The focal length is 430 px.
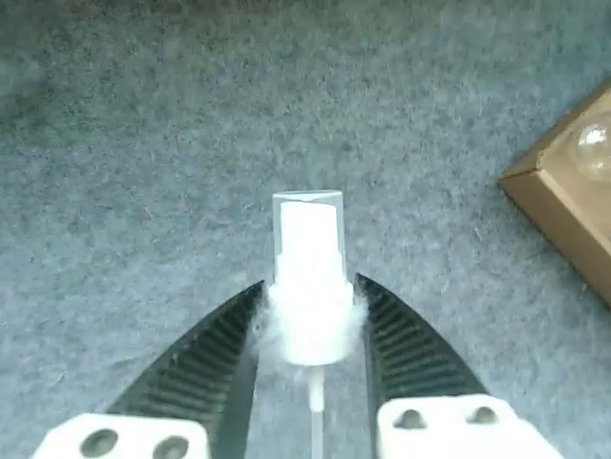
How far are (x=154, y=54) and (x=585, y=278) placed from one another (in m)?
0.28

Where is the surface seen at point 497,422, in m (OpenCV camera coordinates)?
(0.033, 0.033, 0.073)

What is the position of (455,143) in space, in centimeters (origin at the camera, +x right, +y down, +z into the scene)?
(8.7, -4.9, 25.2)

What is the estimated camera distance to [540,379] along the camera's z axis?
0.25m

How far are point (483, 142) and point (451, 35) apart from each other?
0.07 meters

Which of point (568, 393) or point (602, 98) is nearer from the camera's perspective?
point (602, 98)

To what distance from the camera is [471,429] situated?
0.07 metres

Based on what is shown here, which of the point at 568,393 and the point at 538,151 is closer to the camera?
the point at 538,151

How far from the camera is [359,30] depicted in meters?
0.25

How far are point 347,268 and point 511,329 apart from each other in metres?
0.10

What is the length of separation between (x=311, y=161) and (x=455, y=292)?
112 millimetres

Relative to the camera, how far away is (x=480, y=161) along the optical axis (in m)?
0.25

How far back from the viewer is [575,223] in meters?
0.21

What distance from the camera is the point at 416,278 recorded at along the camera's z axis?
0.813 feet

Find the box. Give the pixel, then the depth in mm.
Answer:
(562, 202), 211 mm

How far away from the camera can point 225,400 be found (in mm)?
85

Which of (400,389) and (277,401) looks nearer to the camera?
(400,389)

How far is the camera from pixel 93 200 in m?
0.24
